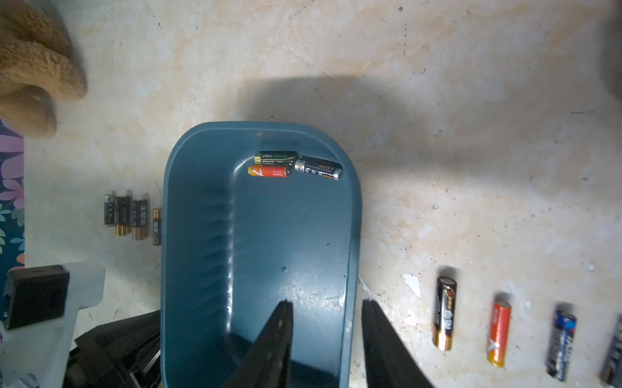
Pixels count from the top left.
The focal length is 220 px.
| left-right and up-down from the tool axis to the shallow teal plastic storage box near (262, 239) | 61 mm to the left, 53 mm down |
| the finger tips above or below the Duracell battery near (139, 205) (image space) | below |
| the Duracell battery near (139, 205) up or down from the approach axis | down |
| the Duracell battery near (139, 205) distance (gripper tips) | 295 mm |
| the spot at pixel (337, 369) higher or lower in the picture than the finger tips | lower |
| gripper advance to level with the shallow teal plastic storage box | 116 mm |
